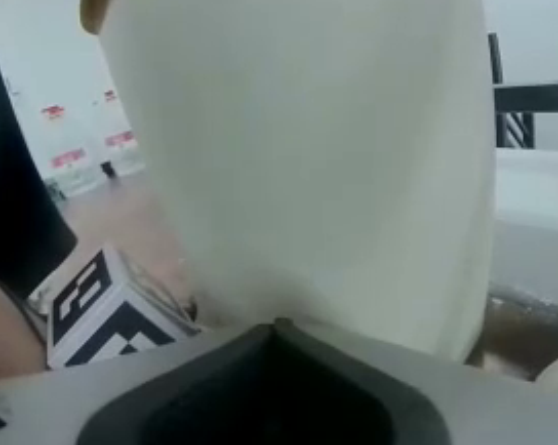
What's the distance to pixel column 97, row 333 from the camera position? The distance between the lens and pixel column 97, row 333 is 0.15 m.
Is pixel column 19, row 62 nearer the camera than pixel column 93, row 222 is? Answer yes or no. No.
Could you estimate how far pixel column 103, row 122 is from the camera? In this image, the depth of pixel column 103, row 122 is roughly 1.80 m.
